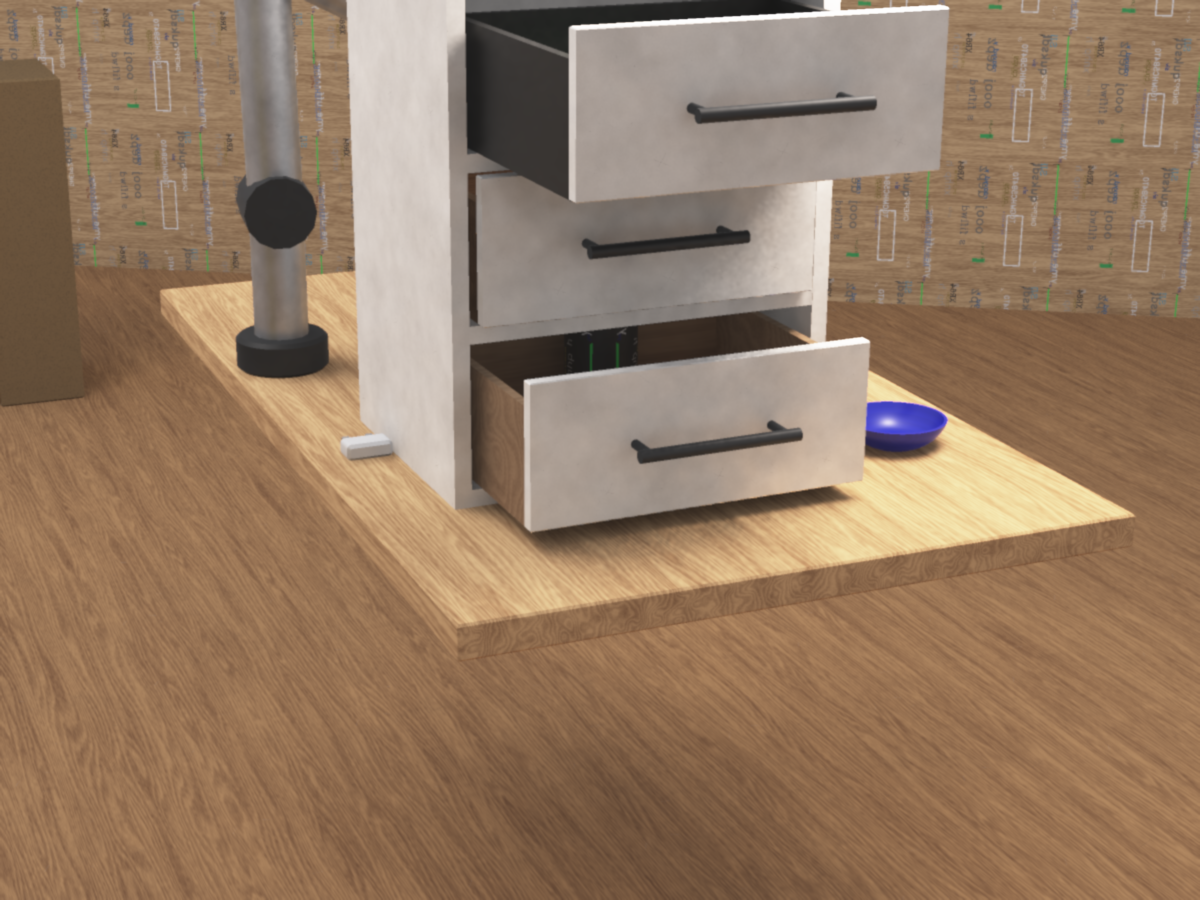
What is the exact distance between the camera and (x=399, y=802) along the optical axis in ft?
8.47

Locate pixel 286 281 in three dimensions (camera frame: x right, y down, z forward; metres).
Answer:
(-0.309, -0.166, 2.085)

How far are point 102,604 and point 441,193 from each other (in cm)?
164.1

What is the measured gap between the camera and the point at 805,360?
1.72m

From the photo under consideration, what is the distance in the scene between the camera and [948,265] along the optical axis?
4.72m

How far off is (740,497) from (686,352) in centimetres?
27.2

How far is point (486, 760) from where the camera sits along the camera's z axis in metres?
2.69

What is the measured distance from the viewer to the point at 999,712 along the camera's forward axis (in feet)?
9.27

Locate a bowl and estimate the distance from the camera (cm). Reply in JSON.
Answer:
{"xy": [902, 425], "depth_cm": 194.9}

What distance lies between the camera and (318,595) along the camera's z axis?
125.32 inches

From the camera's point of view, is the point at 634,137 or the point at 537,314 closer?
the point at 634,137

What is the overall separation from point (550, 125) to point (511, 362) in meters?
0.41

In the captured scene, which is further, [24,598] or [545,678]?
[24,598]

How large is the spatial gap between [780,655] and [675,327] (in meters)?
1.12

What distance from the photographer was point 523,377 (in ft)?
6.28

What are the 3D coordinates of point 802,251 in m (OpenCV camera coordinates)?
(0.173, -0.170, 1.807)

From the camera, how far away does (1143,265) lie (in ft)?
15.27

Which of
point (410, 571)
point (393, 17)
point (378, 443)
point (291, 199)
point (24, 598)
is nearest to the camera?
point (410, 571)
